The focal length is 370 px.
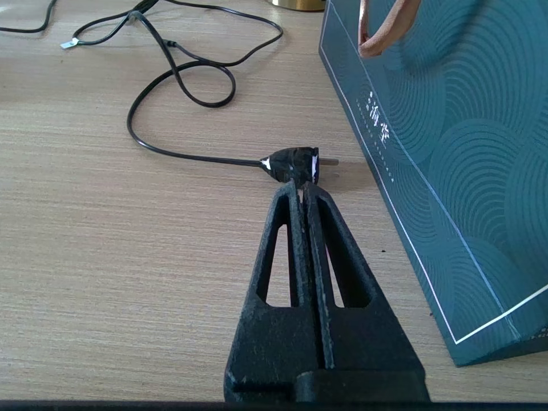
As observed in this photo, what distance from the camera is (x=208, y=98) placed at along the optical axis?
0.343 metres

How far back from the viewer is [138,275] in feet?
0.779

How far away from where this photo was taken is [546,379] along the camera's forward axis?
0.695ft

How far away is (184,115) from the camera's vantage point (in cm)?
32.9

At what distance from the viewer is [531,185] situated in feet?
0.477

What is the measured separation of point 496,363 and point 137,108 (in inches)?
13.16

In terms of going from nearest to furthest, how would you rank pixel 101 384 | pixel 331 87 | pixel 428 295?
pixel 101 384
pixel 428 295
pixel 331 87

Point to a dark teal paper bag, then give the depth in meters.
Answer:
[502, 172], 0.159 meters

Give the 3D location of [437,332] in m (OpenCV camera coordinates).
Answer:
(0.101, 0.079, 0.228)

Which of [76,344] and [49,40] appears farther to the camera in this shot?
[49,40]

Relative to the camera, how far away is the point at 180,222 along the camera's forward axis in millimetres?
262

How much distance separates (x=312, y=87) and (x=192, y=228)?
7.31 inches

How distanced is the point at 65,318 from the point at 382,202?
0.230 metres

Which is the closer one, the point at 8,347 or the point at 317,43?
the point at 8,347

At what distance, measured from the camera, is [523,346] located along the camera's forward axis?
0.186 m

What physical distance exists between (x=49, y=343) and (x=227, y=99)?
0.774 feet

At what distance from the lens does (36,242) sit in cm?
25.0

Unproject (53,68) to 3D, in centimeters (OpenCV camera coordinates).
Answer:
(-22.0, -13.7, 36.3)

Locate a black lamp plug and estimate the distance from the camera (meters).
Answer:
[294,164], 0.270 meters
